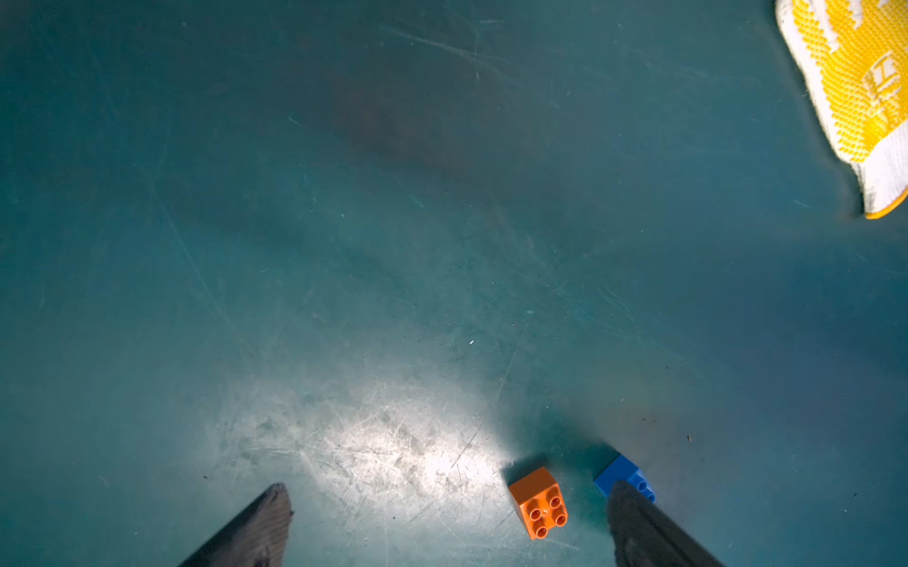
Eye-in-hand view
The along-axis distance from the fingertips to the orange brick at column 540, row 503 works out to 8 cm.
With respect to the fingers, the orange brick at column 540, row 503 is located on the right.
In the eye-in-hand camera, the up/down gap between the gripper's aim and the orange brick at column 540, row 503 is 13 cm down.
